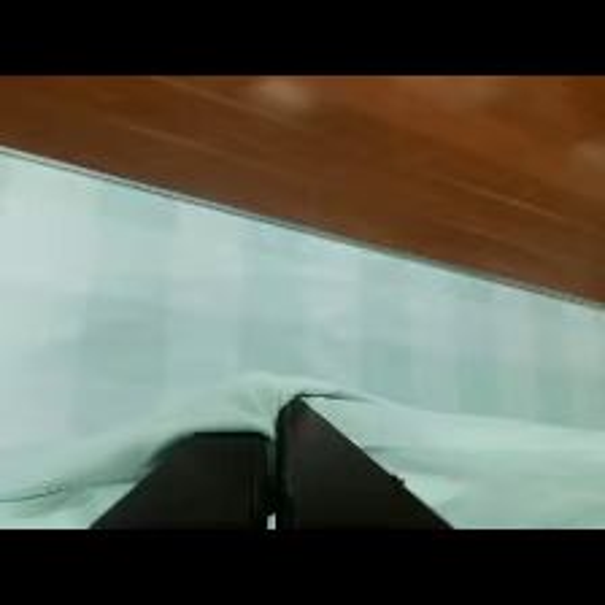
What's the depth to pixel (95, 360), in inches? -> It's roughly 11.0 in from the lens.
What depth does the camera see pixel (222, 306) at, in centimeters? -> Its depth is about 32.0 cm.
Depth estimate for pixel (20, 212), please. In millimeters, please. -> 280 mm or so.
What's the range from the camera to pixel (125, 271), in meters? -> Its depth is about 0.298 m.
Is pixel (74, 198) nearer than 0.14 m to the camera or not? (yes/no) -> no
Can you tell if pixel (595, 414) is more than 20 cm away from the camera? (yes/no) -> yes
